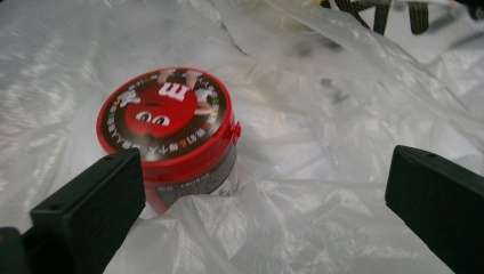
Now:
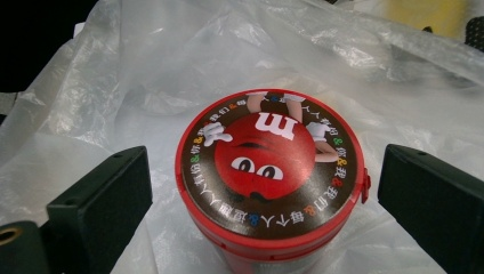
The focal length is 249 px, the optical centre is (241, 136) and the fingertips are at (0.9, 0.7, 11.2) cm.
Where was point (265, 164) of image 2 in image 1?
[159, 116]
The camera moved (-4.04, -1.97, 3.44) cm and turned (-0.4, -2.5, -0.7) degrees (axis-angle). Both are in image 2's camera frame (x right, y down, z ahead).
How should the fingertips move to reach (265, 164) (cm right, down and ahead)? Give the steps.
Match in image 1: (159, 116)
Lens distortion: small
Corrected for the turn = (159, 116) rotated by (0.4, 2.5, 0.7) degrees = (171, 114)
Shift in x = 171 - 265 = -94 px
Pixels from centre = 171 - 241 = -70 px
Depth = (focal length × move right - pixels from centre × move ahead) / shift = (249 × (-4.04) - (-70) × 3.44) / (-94) = (-1005.96 - (-240.8)) / (-94) = -765.16 / (-94) = 8.1 cm
Right of the camera = (x - centre x) × depth / focal length = (265 - 241) × 8.1 / 249 = 0.8 cm
Down from the camera = (y - centre y) × depth / focal length = (164 - 136) × 8.1 / 249 = 0.9 cm
Offset = (right, down, depth) - fingertips = (0.8, 0.9, 8.1) - (0.9, 0.7, 11.2) = (-0.1, 0.2, -3.1) cm
Would the fingertips close on that exact spot? maybe
